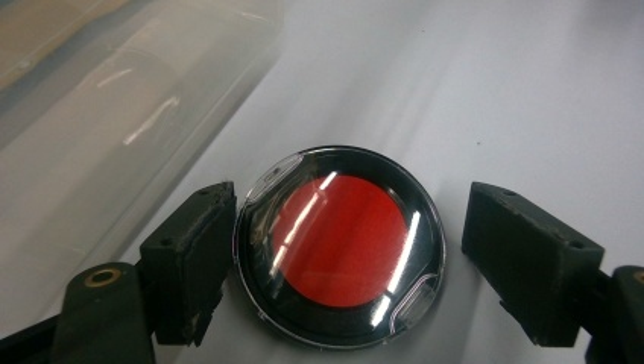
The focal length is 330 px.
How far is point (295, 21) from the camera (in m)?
0.161
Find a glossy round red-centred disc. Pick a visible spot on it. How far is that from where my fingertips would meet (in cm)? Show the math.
Where the fingertips would meet: pixel (350, 204), depth ≈ 11.4 cm
Glossy round red-centred disc: pixel (339, 228), depth ≈ 8.9 cm
Forward = object depth − fingertip depth = 8.9 − 11.4 = -2.5 cm
Right of the fingertips ≈ -0.5 cm
Down from the fingertips ≈ 0.5 cm
Straight-line distance = √(forward² + right² + down²) = √((-2.5)² + (-0.5)² + 0.5²) = 2.6 cm
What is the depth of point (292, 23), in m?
0.160
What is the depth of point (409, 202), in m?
0.093
